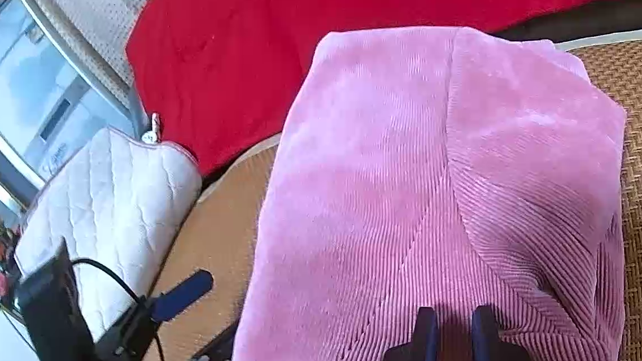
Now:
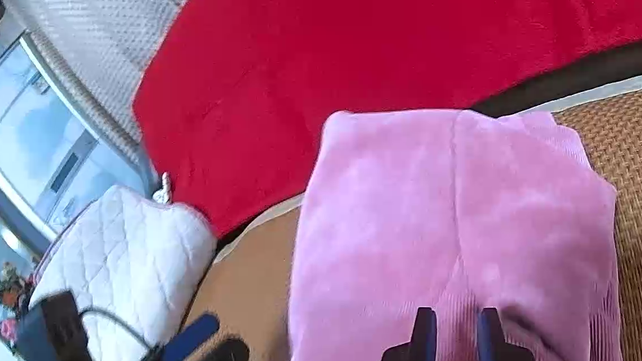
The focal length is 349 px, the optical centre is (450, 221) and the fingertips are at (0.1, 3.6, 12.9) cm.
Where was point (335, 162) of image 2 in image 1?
[323, 76]
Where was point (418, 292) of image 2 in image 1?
[402, 204]
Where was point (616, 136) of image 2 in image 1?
[621, 77]
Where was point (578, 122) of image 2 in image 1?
[583, 61]
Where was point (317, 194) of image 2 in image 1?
[301, 108]
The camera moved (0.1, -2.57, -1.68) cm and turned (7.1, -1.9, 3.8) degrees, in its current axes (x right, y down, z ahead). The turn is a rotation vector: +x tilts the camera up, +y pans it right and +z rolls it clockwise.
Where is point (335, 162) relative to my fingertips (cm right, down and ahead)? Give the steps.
Same point in image 1: (323, 76)
Lens distortion: too large to triangulate
Depth by eye ~ 23.1 cm
Right of the camera ~ -8.0 cm
Down from the camera ~ -4.1 cm
From the fingertips = (right, down, depth) - fingertips = (-8.0, -4.1, 23.1) - (0.1, 3.6, 12.9) = (-8.1, -7.7, 10.2) cm
Between the fingers? no
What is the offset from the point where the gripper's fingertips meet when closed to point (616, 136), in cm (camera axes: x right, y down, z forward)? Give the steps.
Same point in image 1: (621, 77)
Lens distortion: too large to triangulate
Depth by eye ~ 27.5 cm
Right of the camera ~ 14.6 cm
Down from the camera ~ -7.4 cm
From the fingertips = (right, down, depth) - fingertips = (14.6, -7.4, 27.5) - (0.1, 3.6, 12.9) = (14.5, -11.0, 14.6) cm
Between the fingers? no
